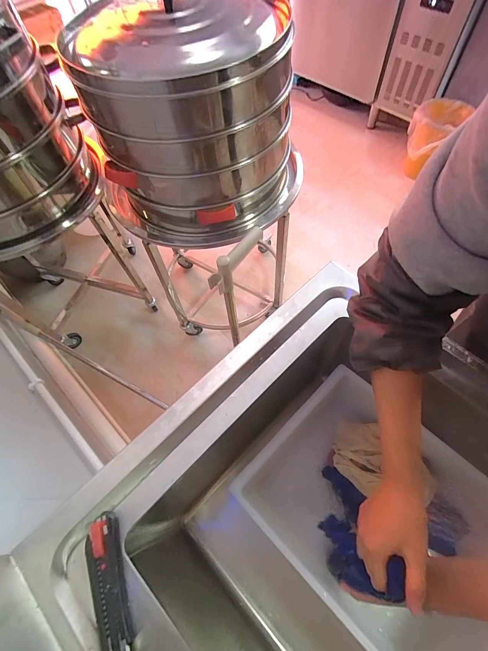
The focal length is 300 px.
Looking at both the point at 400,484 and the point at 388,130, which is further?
the point at 388,130

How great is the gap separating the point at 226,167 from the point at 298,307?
1.283ft

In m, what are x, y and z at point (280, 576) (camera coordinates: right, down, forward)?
(0.063, 0.422, 0.475)

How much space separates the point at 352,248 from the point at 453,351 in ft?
3.819

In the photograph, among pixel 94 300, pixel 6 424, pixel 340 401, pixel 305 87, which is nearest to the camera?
pixel 340 401

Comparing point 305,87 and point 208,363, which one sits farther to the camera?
point 305,87

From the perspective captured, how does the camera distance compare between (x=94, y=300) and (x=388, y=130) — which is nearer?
(x=94, y=300)

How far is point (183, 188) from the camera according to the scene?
2.269 feet

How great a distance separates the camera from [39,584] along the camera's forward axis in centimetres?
30.9

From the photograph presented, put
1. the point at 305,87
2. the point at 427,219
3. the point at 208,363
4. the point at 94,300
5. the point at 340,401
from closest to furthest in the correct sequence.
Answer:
the point at 427,219 → the point at 340,401 → the point at 208,363 → the point at 94,300 → the point at 305,87

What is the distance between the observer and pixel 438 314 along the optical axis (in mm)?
295

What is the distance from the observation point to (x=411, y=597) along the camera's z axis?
0.903 ft

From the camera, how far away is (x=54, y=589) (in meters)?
0.306

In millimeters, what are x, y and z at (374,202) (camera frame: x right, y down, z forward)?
(694, -637, 1596)

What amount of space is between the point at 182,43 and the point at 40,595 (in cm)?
82.2

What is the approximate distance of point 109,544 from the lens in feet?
1.031

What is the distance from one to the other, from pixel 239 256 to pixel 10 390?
2.481 ft

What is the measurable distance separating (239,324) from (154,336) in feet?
1.312

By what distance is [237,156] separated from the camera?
65.3 cm

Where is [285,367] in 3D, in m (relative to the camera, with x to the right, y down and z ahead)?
(0.059, 0.059, 0.409)

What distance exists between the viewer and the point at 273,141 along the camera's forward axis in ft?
2.261

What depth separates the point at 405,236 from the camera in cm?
25.5

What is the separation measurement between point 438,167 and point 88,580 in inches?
20.10
